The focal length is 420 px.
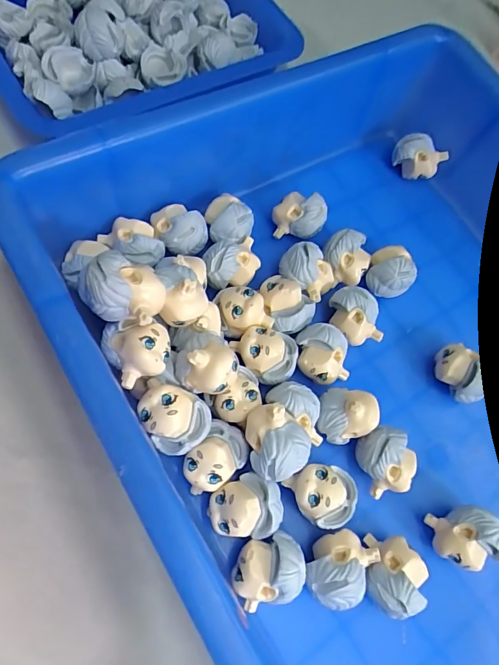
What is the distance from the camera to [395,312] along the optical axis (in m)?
0.223

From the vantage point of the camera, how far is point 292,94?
0.198 m

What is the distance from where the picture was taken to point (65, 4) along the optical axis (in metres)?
0.251

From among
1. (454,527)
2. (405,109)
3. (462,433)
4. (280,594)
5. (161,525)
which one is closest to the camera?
(161,525)

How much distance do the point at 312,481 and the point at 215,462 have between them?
0.039 meters

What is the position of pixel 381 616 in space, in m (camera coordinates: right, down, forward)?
(0.054, 0.116, 0.172)

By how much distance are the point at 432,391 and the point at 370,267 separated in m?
0.070

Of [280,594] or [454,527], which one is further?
[454,527]

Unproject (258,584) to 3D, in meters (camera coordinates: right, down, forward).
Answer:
(0.003, 0.091, 0.152)

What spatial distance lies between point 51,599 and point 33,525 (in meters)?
0.028

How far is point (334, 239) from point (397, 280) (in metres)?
0.037

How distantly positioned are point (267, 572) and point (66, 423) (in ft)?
0.331

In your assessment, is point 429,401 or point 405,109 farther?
point 405,109

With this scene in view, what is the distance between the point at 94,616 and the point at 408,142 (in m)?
0.277

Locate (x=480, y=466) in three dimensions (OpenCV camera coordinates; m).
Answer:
(0.110, 0.064, 0.201)

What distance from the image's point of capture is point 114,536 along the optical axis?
16.8 centimetres

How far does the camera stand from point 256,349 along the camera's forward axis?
18.2cm

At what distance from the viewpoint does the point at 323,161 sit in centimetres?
25.4

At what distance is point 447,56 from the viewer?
223 mm

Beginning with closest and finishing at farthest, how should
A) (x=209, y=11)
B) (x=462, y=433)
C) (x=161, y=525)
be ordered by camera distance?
1. (x=161, y=525)
2. (x=462, y=433)
3. (x=209, y=11)

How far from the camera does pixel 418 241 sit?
0.245 metres

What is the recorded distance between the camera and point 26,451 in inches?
6.91

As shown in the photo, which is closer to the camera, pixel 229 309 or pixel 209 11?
pixel 229 309
